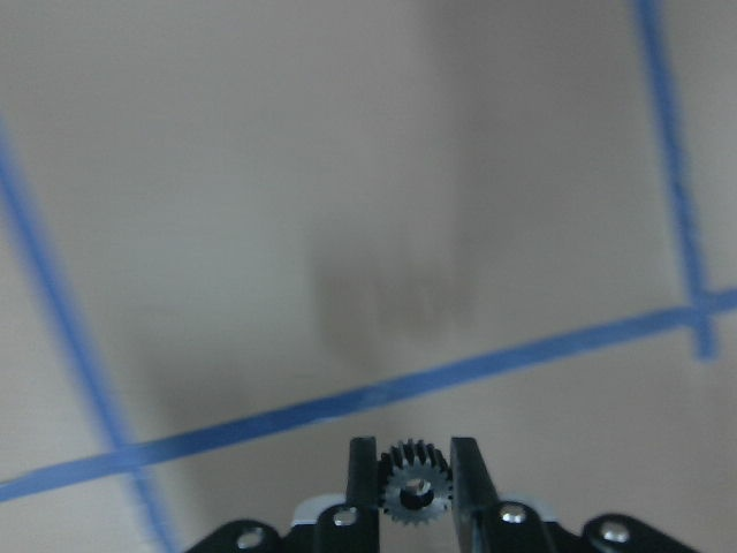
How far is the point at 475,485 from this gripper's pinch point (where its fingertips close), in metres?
0.037

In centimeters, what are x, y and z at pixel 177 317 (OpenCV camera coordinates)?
(-7.5, 1.5, 20.7)

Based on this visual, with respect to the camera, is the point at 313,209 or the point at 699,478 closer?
the point at 313,209

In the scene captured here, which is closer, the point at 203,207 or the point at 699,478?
the point at 203,207

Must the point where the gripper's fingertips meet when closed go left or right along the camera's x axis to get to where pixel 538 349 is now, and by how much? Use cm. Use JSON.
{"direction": "right", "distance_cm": 5.6}

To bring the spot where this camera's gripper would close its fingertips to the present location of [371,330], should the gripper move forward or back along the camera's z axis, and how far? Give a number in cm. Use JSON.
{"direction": "forward", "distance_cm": 5.3}

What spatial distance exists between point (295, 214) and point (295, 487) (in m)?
0.114

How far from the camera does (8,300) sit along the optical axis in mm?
202

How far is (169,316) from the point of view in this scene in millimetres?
207

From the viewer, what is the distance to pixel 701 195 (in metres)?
0.213

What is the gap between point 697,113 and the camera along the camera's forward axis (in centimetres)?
20.7

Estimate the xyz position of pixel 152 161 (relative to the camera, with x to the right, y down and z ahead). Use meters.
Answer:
(-0.080, -0.043, 0.196)

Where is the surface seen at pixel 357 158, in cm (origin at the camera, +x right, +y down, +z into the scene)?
(-0.5, -4.5, 20.1)

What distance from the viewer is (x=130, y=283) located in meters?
0.204

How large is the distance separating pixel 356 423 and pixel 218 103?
0.135 metres

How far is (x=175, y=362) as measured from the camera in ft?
0.690

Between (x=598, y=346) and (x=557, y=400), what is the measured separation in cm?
2.8

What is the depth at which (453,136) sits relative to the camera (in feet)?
0.663

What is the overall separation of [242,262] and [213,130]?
49 mm

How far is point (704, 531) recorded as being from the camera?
24.1cm

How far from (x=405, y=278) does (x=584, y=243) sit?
0.073 meters

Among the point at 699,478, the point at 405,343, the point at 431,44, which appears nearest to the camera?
the point at 431,44

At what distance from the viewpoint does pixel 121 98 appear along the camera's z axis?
19.2 centimetres

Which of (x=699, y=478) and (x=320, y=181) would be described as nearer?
(x=320, y=181)

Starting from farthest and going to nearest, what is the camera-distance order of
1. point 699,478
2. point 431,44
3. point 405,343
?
1. point 699,478
2. point 405,343
3. point 431,44

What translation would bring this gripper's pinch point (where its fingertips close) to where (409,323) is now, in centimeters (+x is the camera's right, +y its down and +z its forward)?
(0.3, -4.0, 5.4)

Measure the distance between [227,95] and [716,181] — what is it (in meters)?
0.193
